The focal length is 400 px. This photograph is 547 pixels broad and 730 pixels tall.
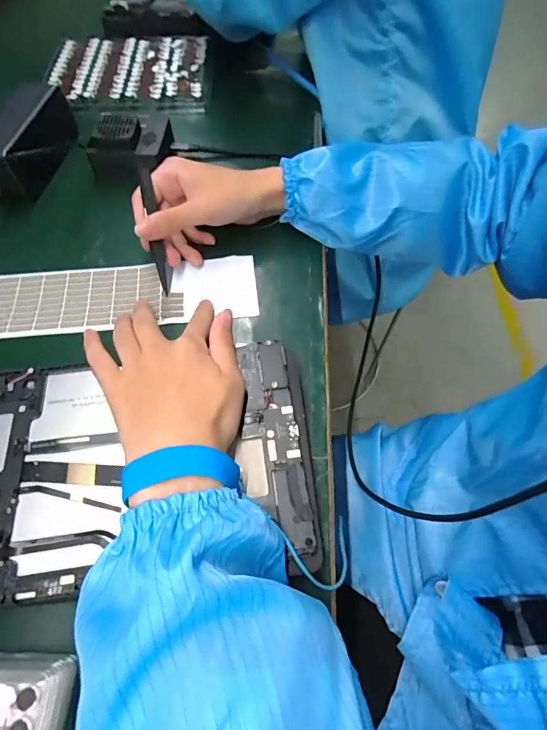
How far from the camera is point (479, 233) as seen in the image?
364 mm

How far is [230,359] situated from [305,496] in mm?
101

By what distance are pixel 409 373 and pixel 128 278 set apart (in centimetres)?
87.2

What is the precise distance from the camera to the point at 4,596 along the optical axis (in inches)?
8.89

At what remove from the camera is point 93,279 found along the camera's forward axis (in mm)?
366

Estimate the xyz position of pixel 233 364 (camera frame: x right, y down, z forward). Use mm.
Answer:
(-27, -1, 271)

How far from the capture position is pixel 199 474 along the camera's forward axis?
0.685 ft

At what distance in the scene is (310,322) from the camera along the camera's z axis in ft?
1.119

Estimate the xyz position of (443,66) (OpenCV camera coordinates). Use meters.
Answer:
(0.203, -0.355, 0.464)

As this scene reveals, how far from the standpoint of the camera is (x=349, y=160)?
364mm

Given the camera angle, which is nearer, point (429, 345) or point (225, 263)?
point (225, 263)

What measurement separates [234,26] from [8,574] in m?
0.549

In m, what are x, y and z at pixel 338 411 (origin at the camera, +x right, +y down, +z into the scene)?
(0.180, 0.129, 1.102)

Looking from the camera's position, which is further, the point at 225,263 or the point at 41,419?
the point at 225,263

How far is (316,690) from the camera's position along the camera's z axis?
18.1 cm

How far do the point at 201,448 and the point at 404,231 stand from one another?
0.929 ft

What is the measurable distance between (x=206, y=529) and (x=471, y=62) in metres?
0.576

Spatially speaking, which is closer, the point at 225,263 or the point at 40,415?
the point at 40,415

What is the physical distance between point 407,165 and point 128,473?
0.338m

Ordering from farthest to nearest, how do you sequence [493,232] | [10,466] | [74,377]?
1. [493,232]
2. [74,377]
3. [10,466]

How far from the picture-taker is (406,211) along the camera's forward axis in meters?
0.355

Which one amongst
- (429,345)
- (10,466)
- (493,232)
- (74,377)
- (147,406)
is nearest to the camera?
(147,406)

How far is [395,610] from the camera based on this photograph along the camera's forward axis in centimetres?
38.2
